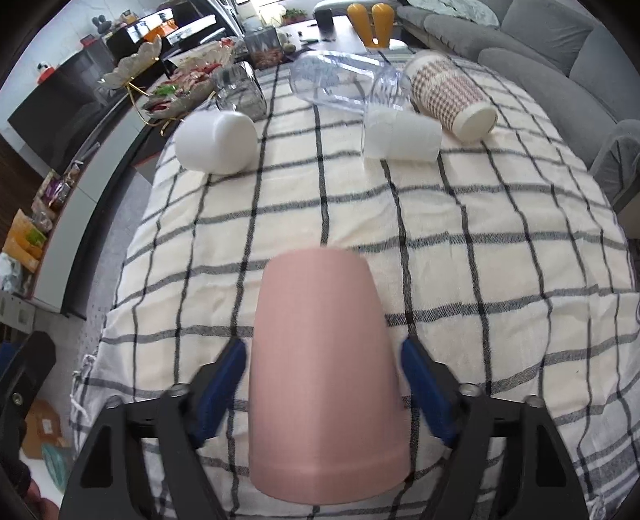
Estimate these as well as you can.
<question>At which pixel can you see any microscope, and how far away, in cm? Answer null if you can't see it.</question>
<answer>null</answer>
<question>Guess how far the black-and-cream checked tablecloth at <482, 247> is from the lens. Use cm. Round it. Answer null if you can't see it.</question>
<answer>16 centimetres.</answer>
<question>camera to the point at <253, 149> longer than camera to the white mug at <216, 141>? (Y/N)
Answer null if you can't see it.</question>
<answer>Y.</answer>
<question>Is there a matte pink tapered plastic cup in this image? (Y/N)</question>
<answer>Y.</answer>
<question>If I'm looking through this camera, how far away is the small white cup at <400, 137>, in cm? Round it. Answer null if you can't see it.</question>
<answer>17 centimetres.</answer>
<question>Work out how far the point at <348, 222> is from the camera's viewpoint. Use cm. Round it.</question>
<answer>19 centimetres.</answer>
